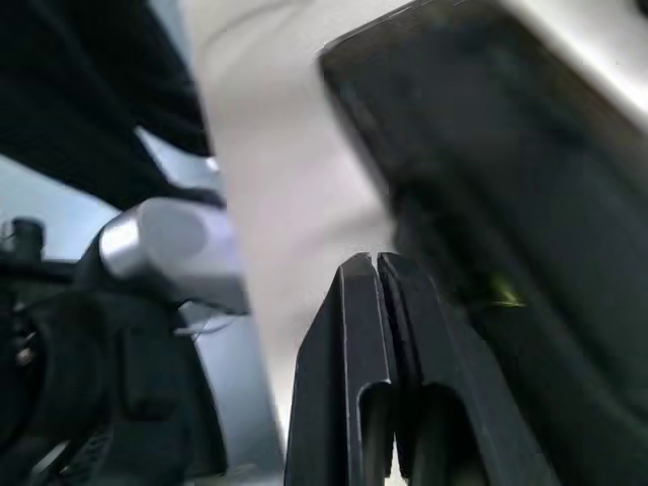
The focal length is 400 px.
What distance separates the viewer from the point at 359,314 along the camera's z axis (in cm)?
6.8

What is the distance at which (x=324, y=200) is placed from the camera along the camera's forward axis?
176 mm

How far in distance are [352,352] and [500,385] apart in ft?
0.07

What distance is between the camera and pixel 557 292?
0.349 ft

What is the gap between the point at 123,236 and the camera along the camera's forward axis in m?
0.34

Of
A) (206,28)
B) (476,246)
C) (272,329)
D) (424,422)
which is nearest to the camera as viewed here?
(424,422)

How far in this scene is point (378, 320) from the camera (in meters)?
0.07

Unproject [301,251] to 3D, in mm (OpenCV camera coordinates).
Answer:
(-8, 4, 170)

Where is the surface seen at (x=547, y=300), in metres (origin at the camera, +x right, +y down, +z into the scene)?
(0.061, 0.015, 0.106)

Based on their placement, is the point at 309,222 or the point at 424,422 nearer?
the point at 424,422

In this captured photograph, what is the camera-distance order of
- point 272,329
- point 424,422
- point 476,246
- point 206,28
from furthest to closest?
1. point 206,28
2. point 272,329
3. point 476,246
4. point 424,422

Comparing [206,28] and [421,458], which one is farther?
[206,28]

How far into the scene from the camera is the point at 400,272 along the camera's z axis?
7.7cm

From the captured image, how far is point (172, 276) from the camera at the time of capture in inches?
13.94

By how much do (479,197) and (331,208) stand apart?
0.07 m

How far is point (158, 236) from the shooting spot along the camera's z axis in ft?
1.17

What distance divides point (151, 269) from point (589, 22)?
33.7cm

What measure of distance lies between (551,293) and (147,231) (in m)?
0.32

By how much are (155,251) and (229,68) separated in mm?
181

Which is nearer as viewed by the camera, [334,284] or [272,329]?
[334,284]

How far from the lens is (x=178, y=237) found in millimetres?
375

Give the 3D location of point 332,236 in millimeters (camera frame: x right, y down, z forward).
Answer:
(5, -3, 168)

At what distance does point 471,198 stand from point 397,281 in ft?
0.20
